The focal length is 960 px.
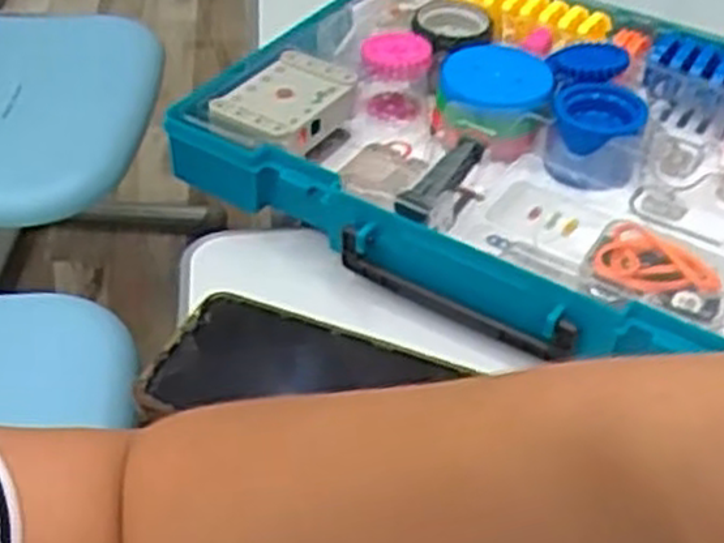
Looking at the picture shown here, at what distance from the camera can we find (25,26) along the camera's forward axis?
43.67 inches

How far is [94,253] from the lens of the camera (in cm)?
142.9

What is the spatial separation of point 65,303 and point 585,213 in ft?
1.69

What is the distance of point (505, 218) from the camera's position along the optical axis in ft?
1.65

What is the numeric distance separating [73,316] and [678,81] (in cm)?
55.8

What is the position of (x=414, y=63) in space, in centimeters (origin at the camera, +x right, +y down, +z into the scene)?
(2.9, -11.7, 54.1)

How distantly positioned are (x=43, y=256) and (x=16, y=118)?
378mm

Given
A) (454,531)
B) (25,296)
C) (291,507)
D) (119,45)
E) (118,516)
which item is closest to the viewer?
(454,531)

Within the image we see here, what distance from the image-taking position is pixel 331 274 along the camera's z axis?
48.2 centimetres

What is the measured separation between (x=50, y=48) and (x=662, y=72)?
0.78 metres

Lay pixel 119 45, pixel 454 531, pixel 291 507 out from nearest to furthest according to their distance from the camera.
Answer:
pixel 454 531 < pixel 291 507 < pixel 119 45

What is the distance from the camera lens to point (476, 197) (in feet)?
1.65

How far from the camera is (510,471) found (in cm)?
16.9

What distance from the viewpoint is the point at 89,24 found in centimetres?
111.3

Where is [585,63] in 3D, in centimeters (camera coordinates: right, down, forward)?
(12.1, -11.3, 52.3)

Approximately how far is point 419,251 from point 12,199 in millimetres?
632

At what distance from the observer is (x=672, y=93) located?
548 mm

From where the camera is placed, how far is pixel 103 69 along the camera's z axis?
1.08 metres

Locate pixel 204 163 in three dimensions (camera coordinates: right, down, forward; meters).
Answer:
(-0.082, -0.056, 0.495)

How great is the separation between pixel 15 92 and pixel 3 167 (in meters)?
0.10

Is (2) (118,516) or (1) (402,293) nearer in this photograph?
(2) (118,516)

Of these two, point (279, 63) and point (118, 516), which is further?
point (279, 63)

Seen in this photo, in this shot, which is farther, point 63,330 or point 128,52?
point 128,52
